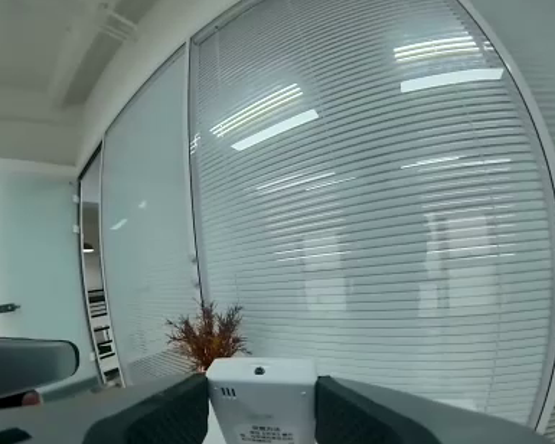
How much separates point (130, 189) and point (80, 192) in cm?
170.4

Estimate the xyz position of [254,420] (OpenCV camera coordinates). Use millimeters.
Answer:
(-10, 94, 76)

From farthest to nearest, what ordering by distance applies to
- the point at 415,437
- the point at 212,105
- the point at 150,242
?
the point at 150,242 > the point at 212,105 > the point at 415,437

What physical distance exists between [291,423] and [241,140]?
795mm

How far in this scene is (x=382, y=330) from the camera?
46.7cm

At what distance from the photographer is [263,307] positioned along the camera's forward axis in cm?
64.2

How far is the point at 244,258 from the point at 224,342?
0.275 m

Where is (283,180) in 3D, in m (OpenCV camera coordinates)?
(0.017, -0.123, 0.661)

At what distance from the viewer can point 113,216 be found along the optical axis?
127.9 cm

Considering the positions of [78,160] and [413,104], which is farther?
[78,160]

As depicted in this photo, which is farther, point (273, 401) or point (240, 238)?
point (240, 238)

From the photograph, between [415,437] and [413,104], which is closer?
[415,437]

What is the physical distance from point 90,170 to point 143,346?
6.668 ft

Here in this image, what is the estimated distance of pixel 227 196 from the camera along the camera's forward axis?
765mm

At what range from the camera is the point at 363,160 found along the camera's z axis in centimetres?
55.1

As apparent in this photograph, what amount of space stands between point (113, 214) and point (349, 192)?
1.482 m

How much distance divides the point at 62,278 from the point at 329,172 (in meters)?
2.726

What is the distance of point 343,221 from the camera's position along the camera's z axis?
0.558 meters

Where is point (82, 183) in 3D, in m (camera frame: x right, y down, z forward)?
(-2.193, -0.551, 2.009)

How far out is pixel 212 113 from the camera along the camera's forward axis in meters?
0.859

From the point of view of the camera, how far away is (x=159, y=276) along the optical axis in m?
0.925

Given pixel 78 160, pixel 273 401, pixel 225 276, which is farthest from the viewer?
pixel 78 160

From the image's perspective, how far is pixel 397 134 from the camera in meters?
0.516
